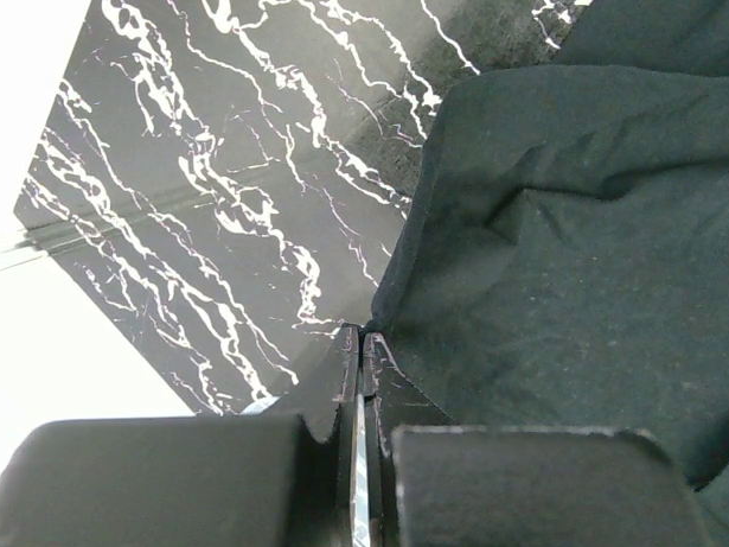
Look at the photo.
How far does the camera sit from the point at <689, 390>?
roughly 27.8 cm
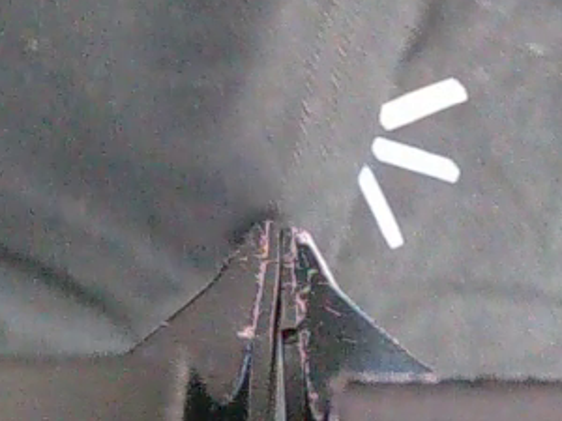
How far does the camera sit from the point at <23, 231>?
roughly 14.5 cm
